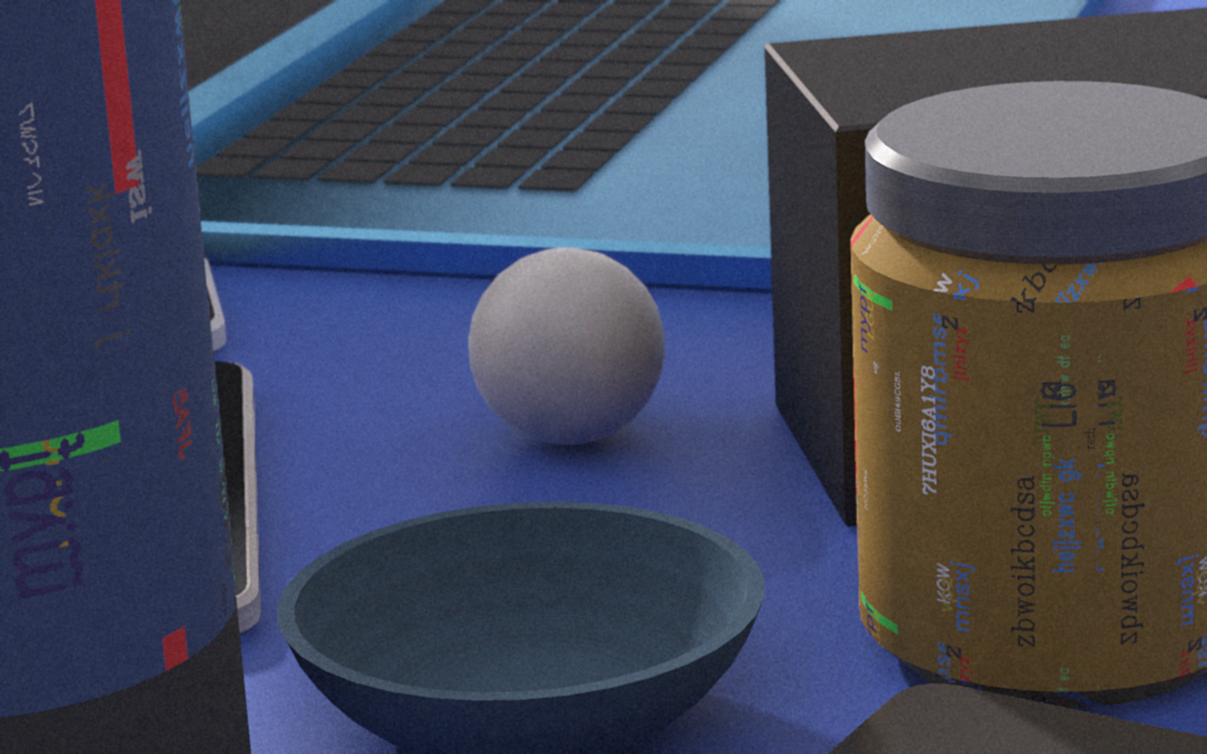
depth at the bowl at x=522, y=626 (mm): 574
real distance the ball at x=567, y=346 to the bowl at x=522, y=626 (mm): 95
range the jar at x=1035, y=389 to the spot at pixel x=422, y=532 (mm): 122
the jar at x=1035, y=389 depth from viewpoint (mm): 520
